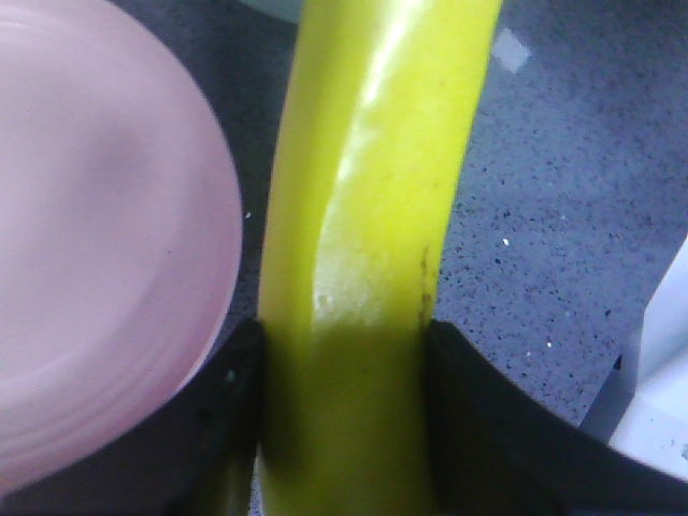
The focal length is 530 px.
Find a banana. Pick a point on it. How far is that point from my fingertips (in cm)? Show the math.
Where the fingertips would meet: pixel (342, 386), depth ≈ 11.6 cm
Banana: pixel (372, 216), depth ≈ 11.1 cm
Ahead = object depth - fingertip depth = 11.1 - 11.6 = -0.5 cm
Right of the fingertips ≈ 0.6 cm
Down from the fingertips ≈ -3.7 cm
Straight-line distance = sqrt(ahead^2 + right^2 + down^2) = sqrt((-0.5)^2 + 0.6^2 + (-3.7)^2) = 3.8 cm
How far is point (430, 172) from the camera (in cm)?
11.6
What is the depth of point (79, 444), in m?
0.20
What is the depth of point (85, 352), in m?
0.21
